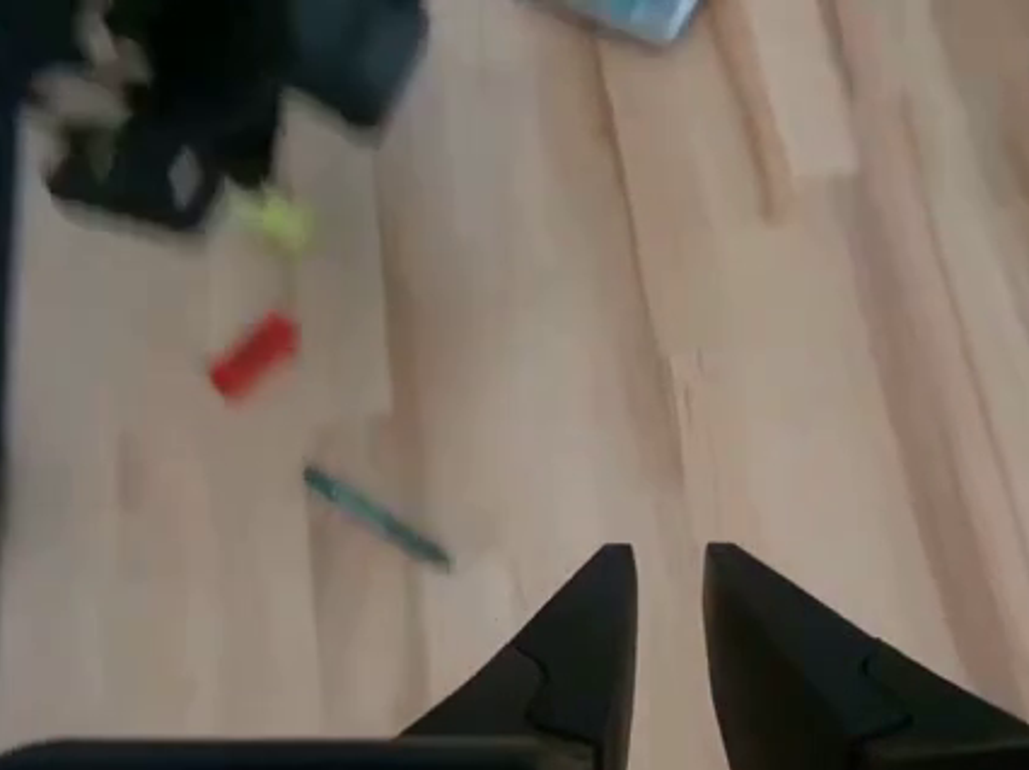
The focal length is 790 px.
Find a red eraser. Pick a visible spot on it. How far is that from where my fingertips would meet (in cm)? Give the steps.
Where the fingertips would meet: at (681, 574), depth ≈ 10.9 cm
Red eraser: at (269, 346), depth ≈ 40.5 cm
Ahead = object depth - fingertip depth = 40.5 - 10.9 = 29.6 cm
Right of the fingertips ≈ -18.4 cm
Down from the fingertips ≈ -6.8 cm
Total distance = √(ahead² + right² + down²) = √(29.6² + (-18.4)² + (-6.8)²) = 35.5 cm
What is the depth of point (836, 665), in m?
0.071
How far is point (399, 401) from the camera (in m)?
0.401
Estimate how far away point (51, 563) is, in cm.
37.4
